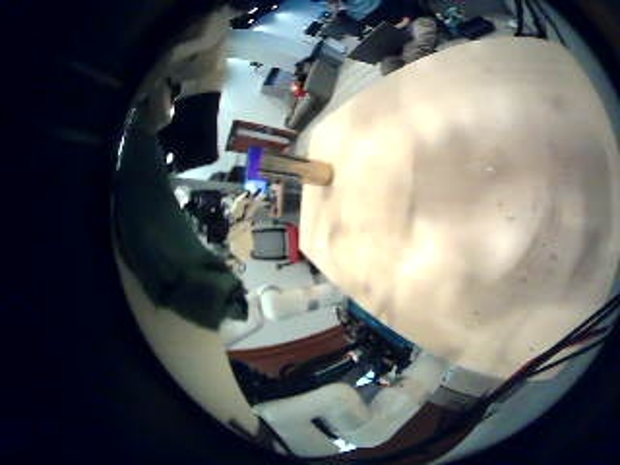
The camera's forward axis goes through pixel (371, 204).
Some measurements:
the spot at (x=278, y=245) distance from the spot at (x=334, y=186) - 1712 mm.
the spot at (x=283, y=169) / the spot at (x=384, y=307) distance - 529 mm.
the spot at (x=402, y=314) ↔ the spot at (x=448, y=198) distance - 293 mm.
